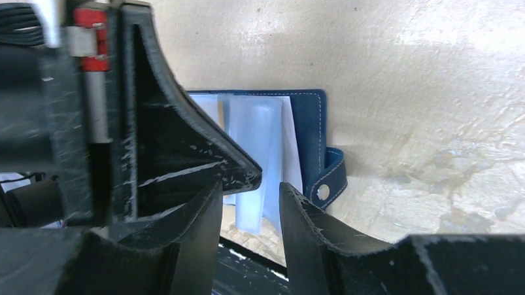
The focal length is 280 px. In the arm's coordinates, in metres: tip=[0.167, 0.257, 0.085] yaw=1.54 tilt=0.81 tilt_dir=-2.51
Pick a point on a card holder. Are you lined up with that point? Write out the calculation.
Card holder: at (321, 157)
Spot straight below the gripper: (300, 163)
Offset right in the picture: about 0.014 m
Offset up in the picture: about 0.005 m
Picture right, in the arm's axes = (cos(yaw), sin(yaw)) = (cos(1.54), sin(1.54)) = (0.031, 1.000)
Picture up, in the arm's axes = (-sin(yaw), cos(yaw)) = (-1.000, 0.031)
Move = offset right * picture right + offset up * picture up = 0.014 * (0.031, 1.000) + 0.005 * (-1.000, 0.031) = (-0.005, 0.014) m
New position = tip + move = (0.167, 0.257) + (-0.005, 0.014) = (0.162, 0.271) m
Length of the move = sqrt((-0.005)^2 + 0.014^2) = 0.015 m
Lined up (within 0.02 m)? 0.015 < 0.02, so yes
